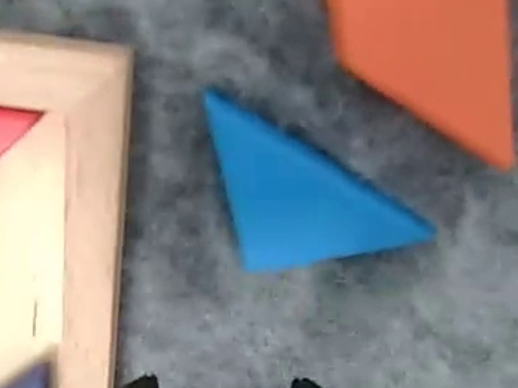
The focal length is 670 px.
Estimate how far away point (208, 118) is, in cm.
11.1
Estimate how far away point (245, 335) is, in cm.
13.9
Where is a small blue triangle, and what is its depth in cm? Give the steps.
Position in the image: (303, 212)
Endpoints: (258, 270), (324, 155)
Apparent size = sqrt((324 - 258)**2 + (270 - 155)**2) = 133 px
Real size ~ 2.4 cm
Depth = focal length * real size / apparent size = 670 * 2.4 / 133 = 12.1 cm
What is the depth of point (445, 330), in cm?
13.8
